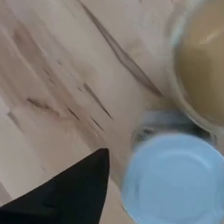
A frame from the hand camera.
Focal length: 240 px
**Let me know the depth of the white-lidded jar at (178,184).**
around 9.1cm

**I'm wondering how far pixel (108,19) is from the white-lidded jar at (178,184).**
around 15.0cm

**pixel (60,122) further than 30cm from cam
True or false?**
false

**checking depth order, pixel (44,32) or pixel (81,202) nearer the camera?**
pixel (81,202)

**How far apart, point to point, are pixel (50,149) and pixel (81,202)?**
around 15.3cm

